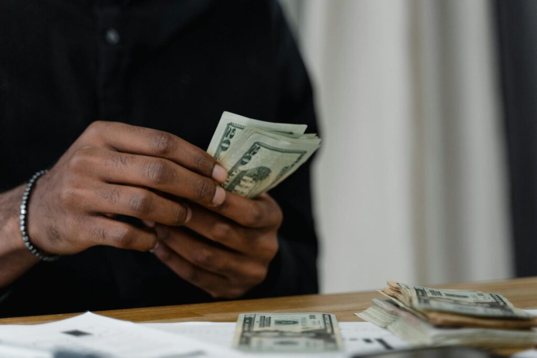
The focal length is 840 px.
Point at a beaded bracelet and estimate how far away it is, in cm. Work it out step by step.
Pixel: (24, 220)
Opposite edges: (28, 181), (37, 257)
Size in the image = sqrt((37 - 28)^2 + (257 - 181)^2) = 77 px
Actual size ≈ 6.0 cm
Distance = focal length * actual size / size in the image = 840 * 6.0 / 77 = 65.5 cm
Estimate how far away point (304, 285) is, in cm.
88.4
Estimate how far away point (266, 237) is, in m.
0.729
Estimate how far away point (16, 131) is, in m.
0.815
